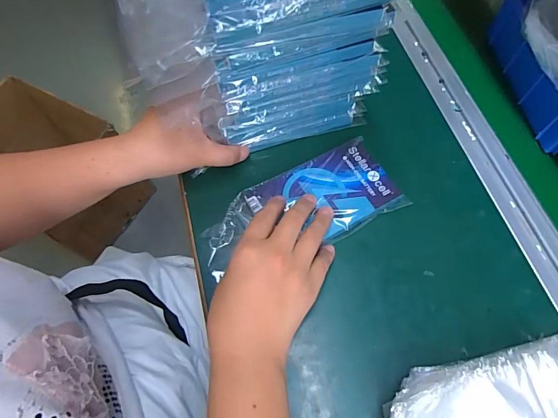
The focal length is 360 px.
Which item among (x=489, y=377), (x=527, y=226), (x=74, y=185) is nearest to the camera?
(x=489, y=377)

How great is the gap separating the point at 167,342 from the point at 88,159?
0.639 feet

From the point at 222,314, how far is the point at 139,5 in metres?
0.238

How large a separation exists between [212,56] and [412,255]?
0.242m

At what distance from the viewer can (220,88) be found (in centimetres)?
28.6

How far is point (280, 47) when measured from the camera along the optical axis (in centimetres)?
26.5

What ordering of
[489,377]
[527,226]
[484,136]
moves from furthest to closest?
[484,136], [527,226], [489,377]

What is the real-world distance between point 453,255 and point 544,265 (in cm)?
8.6

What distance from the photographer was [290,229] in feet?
0.942

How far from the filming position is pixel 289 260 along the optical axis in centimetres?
27.1

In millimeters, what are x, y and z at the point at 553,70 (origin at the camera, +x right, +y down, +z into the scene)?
(249, -126, 326)

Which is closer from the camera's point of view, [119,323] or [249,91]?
[249,91]

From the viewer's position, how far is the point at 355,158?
1.200 ft

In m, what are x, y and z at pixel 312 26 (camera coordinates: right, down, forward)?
(0.023, -0.130, 0.256)

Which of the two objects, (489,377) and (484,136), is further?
(484,136)

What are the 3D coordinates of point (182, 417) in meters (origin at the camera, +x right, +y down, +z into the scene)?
(-0.090, 0.193, 0.333)

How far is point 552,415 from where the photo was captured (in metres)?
0.258

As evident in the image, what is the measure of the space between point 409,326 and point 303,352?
0.095 meters

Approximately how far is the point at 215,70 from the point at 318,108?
0.390 feet

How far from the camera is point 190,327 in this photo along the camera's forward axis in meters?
0.407

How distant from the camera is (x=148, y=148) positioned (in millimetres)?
327

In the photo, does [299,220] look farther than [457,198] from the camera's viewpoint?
No

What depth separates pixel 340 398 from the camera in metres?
0.289
